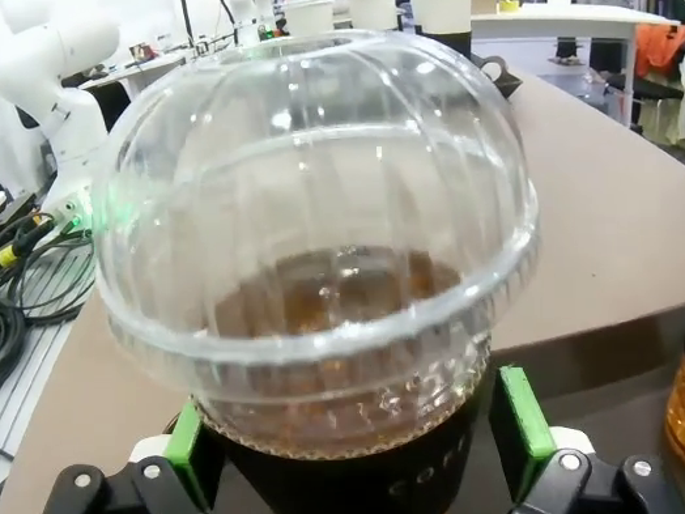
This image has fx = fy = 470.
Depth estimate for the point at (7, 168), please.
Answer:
Approx. 279.5 cm.
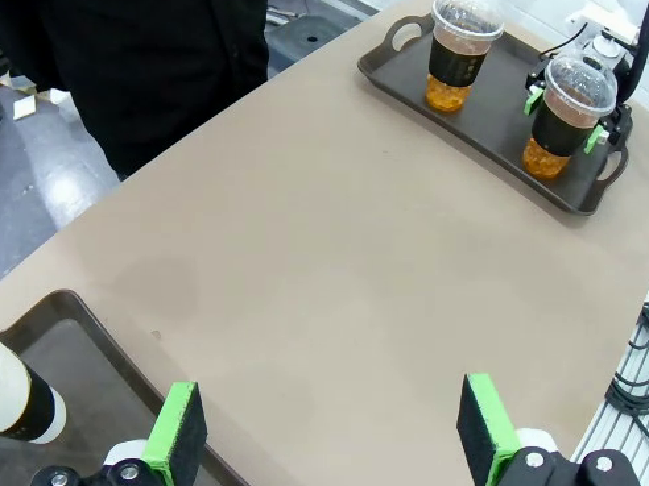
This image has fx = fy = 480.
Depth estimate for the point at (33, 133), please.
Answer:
Approx. 170.6 cm.
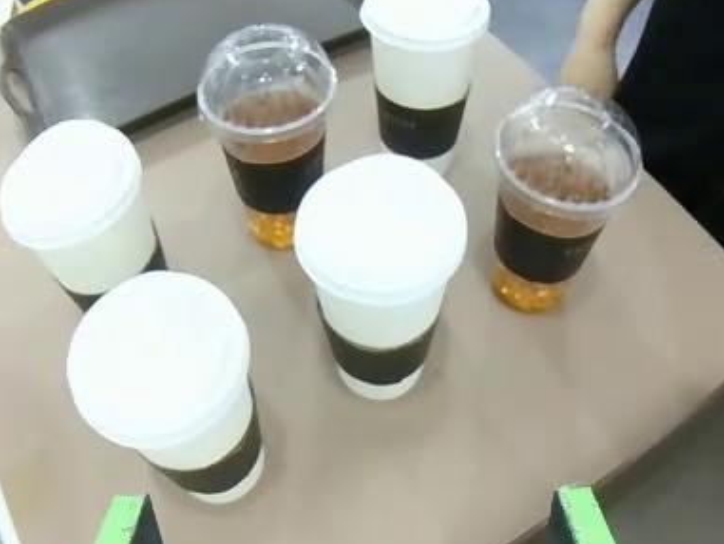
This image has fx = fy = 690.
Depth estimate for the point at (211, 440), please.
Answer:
Approx. 31.9 cm.
